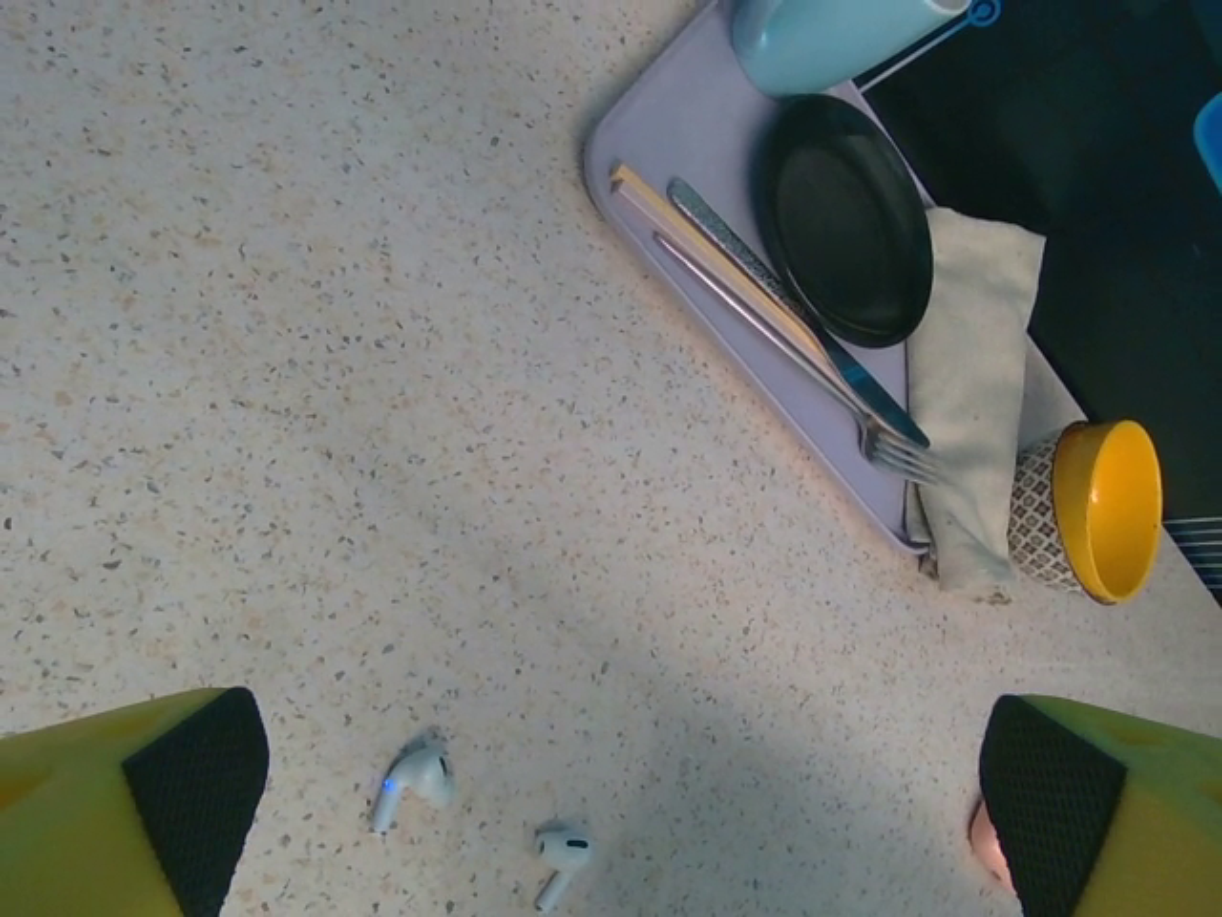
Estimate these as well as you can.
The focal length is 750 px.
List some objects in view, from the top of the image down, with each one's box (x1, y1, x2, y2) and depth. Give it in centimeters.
light blue cup: [733, 0, 970, 97]; 39.2 cm
lavender tray: [584, 0, 924, 552]; 38.9 cm
black oval dish: [758, 96, 934, 348]; 43.7 cm
wooden chopstick: [609, 162, 859, 401]; 36.4 cm
beige cloth napkin: [907, 208, 1044, 602]; 46.9 cm
silver fork: [653, 231, 941, 485]; 43.1 cm
yellow bowl: [1052, 420, 1163, 602]; 48.3 cm
white wireless earbud: [370, 745, 454, 833]; 26.3 cm
pink object: [970, 800, 1014, 892]; 43.8 cm
white wireless earbud: [535, 829, 594, 913]; 29.3 cm

